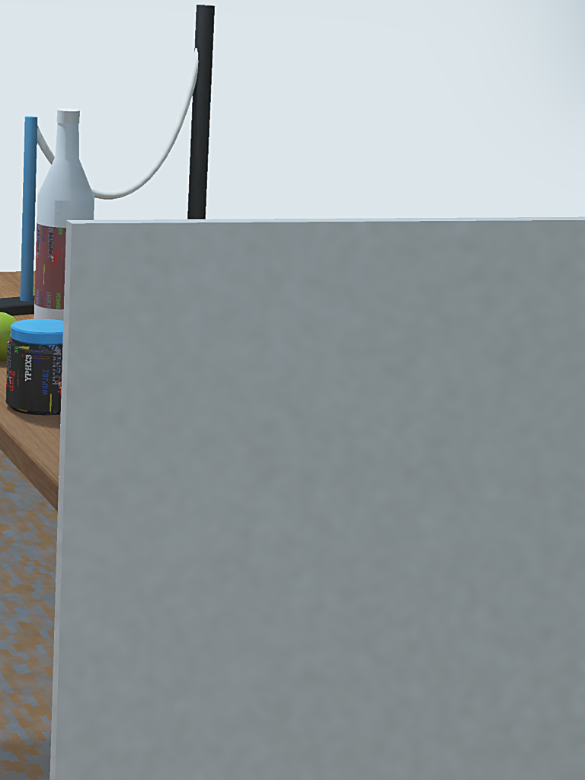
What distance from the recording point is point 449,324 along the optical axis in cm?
234.6

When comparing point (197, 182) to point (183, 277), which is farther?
point (197, 182)

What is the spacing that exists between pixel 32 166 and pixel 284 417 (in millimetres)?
937

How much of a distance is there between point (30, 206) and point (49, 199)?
0.574 feet

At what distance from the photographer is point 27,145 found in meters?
3.096

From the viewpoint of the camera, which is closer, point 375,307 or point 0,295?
point 375,307

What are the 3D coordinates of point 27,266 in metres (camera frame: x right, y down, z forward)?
(-0.371, -0.173, 3.135)

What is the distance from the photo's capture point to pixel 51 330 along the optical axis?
2566 mm

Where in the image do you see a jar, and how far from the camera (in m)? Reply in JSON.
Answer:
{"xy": [35, 366], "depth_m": 2.557}

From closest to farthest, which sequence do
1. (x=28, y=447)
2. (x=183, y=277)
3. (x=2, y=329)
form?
1. (x=183, y=277)
2. (x=28, y=447)
3. (x=2, y=329)

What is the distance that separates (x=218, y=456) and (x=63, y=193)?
76.6 centimetres

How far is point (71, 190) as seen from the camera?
9.666 ft

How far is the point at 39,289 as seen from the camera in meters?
2.984

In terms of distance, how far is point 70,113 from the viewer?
2.940 m

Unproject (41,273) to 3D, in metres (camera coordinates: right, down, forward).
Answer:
(-0.333, -0.155, 2.975)

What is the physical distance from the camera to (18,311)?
10.235 ft

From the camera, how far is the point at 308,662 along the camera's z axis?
2.380m

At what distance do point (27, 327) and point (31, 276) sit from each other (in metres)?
0.580
